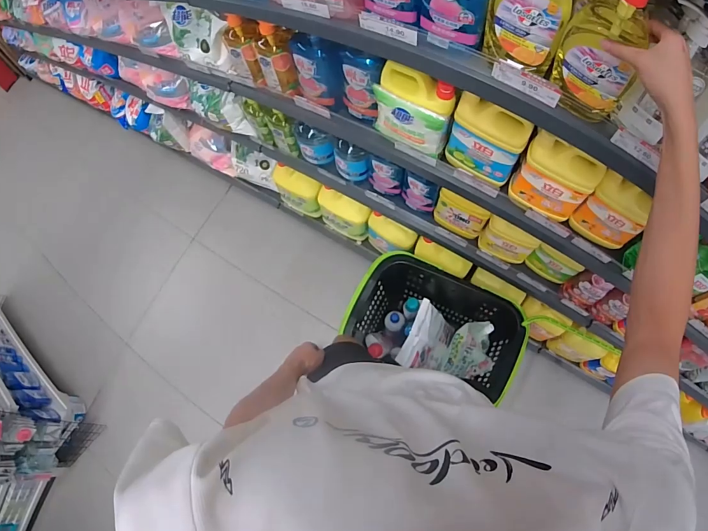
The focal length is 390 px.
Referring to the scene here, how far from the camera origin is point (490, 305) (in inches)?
47.88

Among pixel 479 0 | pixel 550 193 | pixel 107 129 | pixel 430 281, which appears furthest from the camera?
pixel 107 129

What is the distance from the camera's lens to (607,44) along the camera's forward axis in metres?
0.317

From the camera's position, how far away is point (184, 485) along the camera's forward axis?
204 millimetres

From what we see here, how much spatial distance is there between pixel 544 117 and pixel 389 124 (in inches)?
13.72

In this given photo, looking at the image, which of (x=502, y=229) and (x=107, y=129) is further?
(x=107, y=129)

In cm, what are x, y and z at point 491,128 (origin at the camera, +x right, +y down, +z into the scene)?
(25.4, -24.6, 65.2)

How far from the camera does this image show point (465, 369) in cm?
116.0

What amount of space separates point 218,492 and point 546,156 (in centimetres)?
68.4

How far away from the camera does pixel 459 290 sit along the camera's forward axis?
52.06 inches

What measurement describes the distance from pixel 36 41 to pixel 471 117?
2.581 m

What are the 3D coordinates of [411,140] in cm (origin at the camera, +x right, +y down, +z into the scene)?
(12.2, -25.8, 77.6)

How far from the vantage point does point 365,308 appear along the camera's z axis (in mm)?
1244

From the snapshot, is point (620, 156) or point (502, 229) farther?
point (502, 229)

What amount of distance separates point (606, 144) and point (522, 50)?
7.16 inches

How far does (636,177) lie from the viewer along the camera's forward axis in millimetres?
472

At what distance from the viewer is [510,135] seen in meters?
0.642

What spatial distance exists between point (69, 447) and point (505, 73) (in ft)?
7.225

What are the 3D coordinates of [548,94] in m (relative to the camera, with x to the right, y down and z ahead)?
(0.284, -0.239, 0.472)

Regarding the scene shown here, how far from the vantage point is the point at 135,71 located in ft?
4.107

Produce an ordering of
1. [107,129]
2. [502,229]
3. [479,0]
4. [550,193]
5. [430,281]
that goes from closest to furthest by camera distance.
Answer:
[479,0]
[550,193]
[502,229]
[430,281]
[107,129]

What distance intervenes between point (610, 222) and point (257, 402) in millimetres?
722
